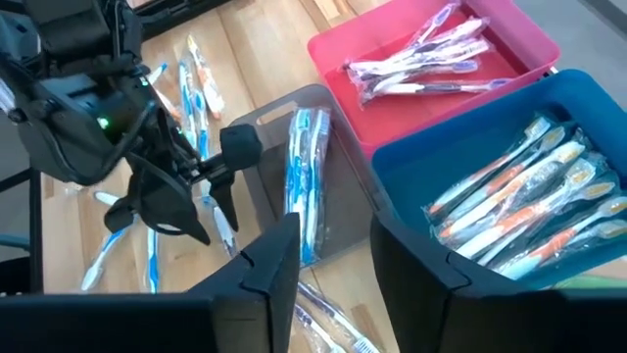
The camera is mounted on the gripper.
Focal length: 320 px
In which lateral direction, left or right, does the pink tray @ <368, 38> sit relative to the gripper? right
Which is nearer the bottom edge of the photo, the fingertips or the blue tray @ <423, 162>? the fingertips
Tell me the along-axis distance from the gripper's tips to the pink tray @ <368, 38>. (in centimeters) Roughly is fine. 40 centimeters
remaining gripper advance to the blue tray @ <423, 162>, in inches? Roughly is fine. 11 inches
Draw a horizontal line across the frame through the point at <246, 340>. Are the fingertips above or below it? above
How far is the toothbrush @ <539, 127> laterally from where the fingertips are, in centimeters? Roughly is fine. 26 centimeters right
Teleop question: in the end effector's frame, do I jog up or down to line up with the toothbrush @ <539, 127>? down
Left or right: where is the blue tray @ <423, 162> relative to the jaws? right
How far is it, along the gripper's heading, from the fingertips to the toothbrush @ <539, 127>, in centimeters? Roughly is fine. 28 centimeters
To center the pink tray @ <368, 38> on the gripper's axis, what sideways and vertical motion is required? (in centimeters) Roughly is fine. 7 centimeters right and 8 centimeters up
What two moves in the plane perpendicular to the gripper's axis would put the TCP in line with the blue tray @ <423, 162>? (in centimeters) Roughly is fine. 13 centimeters right and 7 centimeters down
